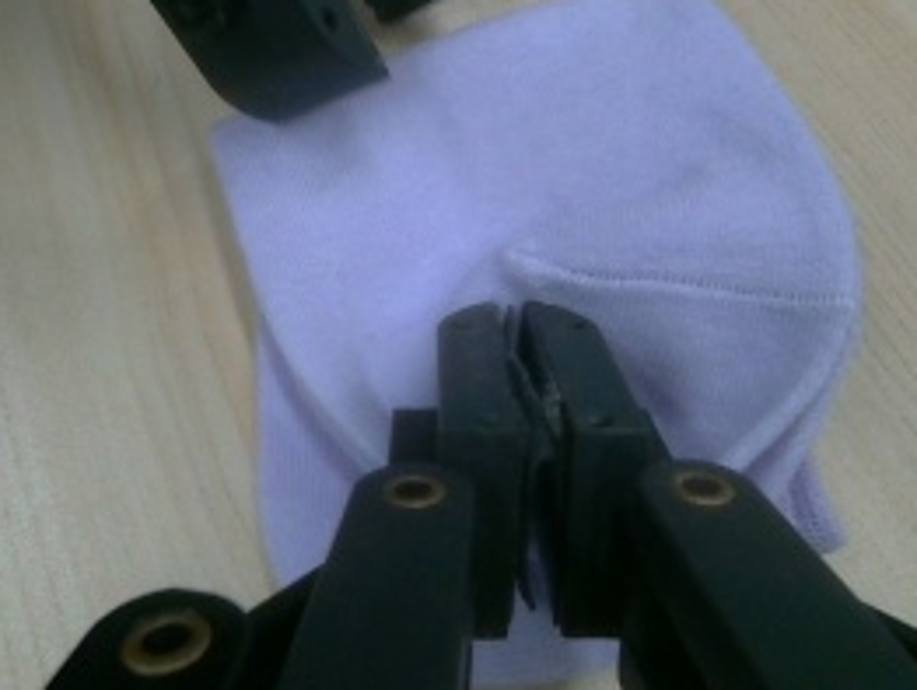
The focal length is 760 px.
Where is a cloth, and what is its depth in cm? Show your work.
Pixel: (575, 194)
Endpoints: (261, 323), (855, 246)
Span in pixels = √((855 - 261)² + (323 - 246)²) = 599 px
Physical span ≈ 7.8 cm
Distance from the camera = focal length · physical span / span in pixels = 760 · 7.8 / 599 = 9.9 cm
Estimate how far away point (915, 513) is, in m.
0.112
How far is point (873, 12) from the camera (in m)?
0.144
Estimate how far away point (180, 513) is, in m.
0.116
